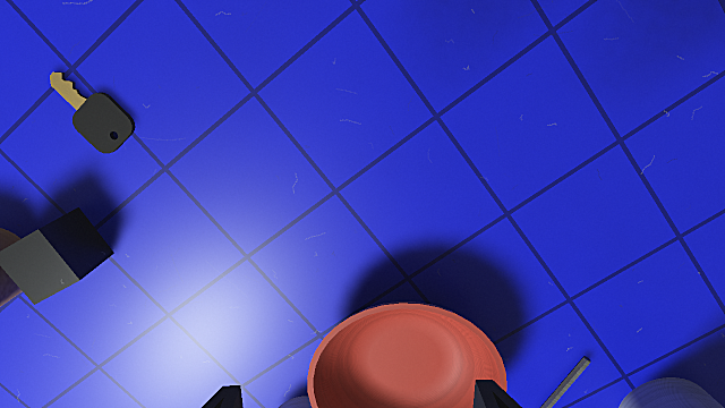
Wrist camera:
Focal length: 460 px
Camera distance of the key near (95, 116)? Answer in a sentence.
It's roughly 22 cm from the lens.

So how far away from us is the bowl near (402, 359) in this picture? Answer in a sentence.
It's roughly 25 cm from the lens.

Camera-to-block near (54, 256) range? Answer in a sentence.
I'd say 21 cm.

